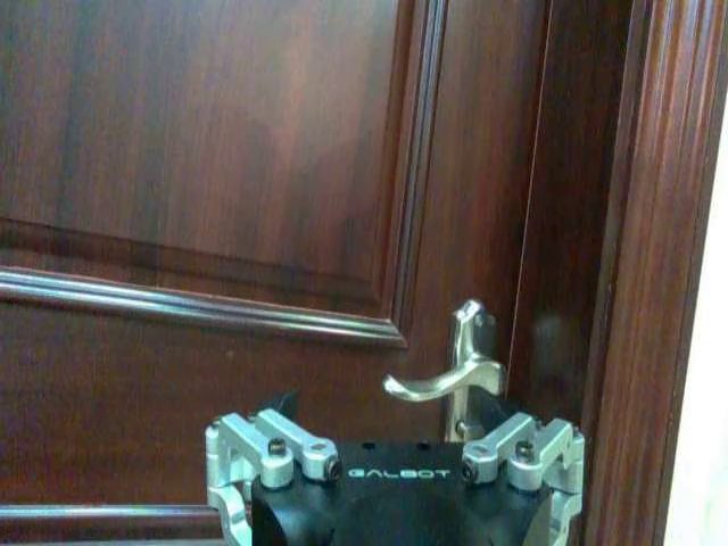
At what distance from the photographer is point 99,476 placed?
0.982 feet

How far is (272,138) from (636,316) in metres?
0.31

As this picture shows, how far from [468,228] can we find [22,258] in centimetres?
37.6

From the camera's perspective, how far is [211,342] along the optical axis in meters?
0.32

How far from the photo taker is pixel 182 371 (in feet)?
1.02

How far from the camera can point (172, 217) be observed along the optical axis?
0.30m

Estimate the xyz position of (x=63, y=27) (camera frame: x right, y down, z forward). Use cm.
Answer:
(-23.4, -14.1, 27.8)

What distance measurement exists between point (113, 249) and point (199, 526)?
0.19 m

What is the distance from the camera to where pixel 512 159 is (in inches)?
14.84

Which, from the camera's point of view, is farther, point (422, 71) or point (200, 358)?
point (422, 71)

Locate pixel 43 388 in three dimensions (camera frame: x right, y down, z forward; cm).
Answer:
(-25.7, 6.7, 28.6)

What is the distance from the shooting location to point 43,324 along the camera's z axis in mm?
284

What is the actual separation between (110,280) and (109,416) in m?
0.08

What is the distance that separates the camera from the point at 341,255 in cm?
34.1

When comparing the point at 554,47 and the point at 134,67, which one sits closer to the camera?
the point at 134,67

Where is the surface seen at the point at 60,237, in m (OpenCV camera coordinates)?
(-0.243, -0.022, 0.285)

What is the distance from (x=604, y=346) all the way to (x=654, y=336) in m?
0.04

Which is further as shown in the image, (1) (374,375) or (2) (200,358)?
(1) (374,375)

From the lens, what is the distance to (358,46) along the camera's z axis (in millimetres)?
335

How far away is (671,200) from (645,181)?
0.076 feet

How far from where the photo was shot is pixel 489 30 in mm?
363
